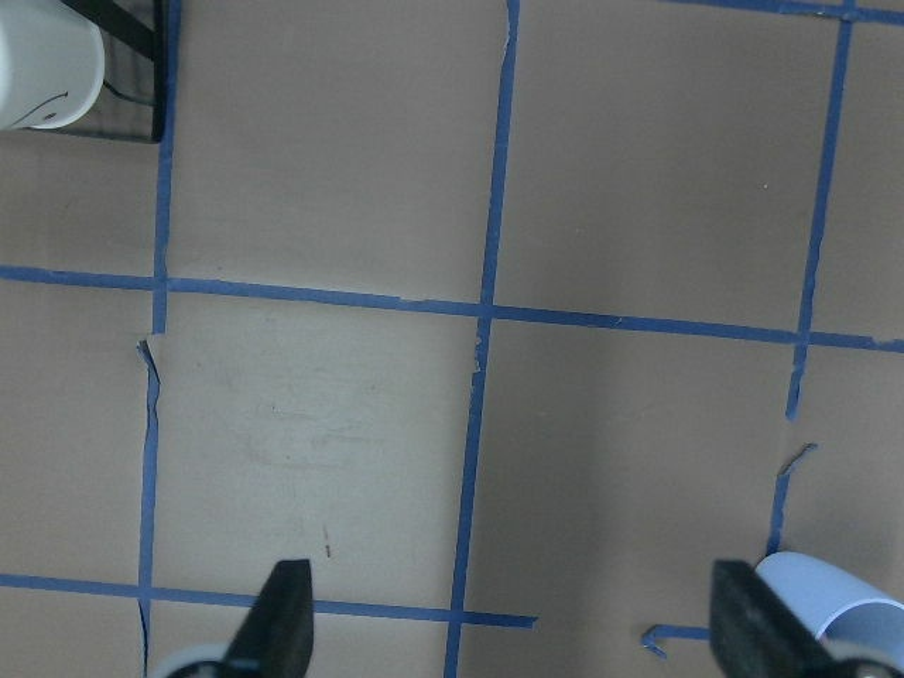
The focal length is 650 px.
Going by the picture from the wrist, should the gripper shift up or shift down to point at the cup at (862, 622)? -> down
Align with the cup at (862, 622): left or right? -> right
How far forward until the jaws are level with the cup at (862, 622), in mm? -> 282
